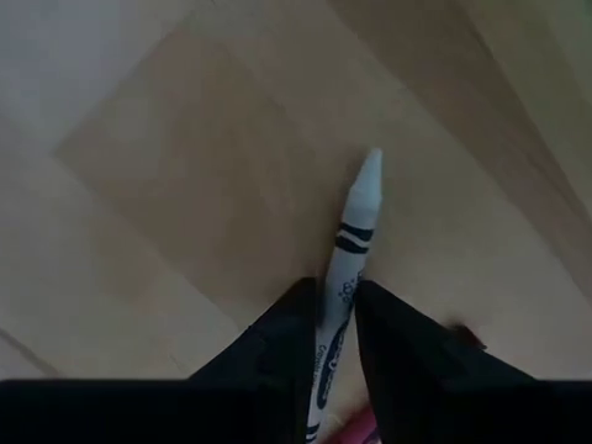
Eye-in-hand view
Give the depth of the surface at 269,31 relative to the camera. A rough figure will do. Around 82 mm.
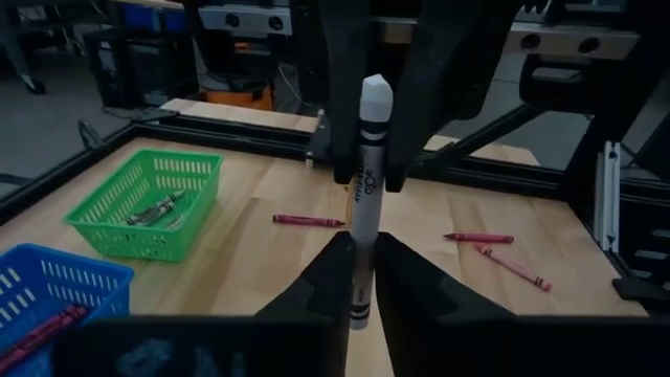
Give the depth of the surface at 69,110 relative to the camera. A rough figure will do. Around 2582 mm.
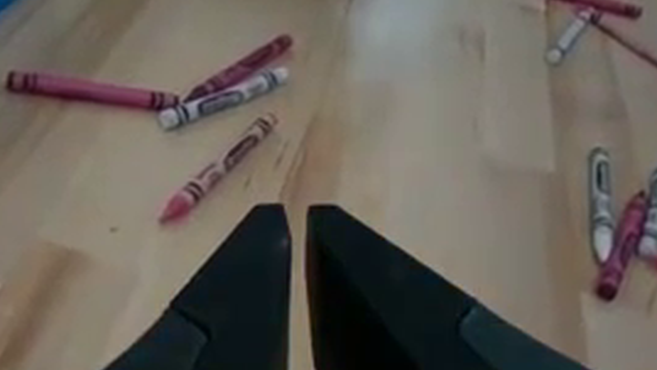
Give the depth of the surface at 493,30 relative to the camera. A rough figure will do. Around 541 mm.
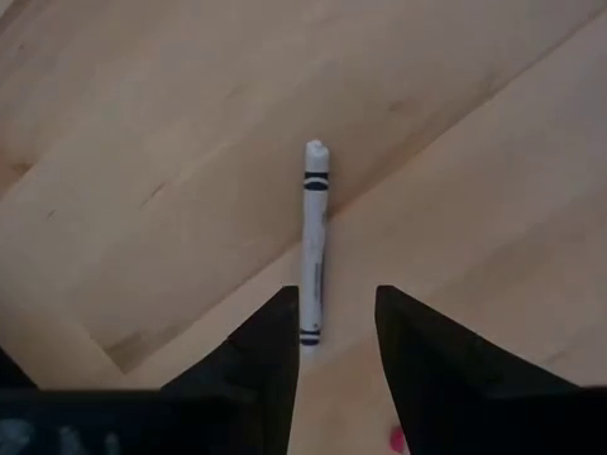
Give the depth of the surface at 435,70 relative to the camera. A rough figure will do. Around 138 mm.
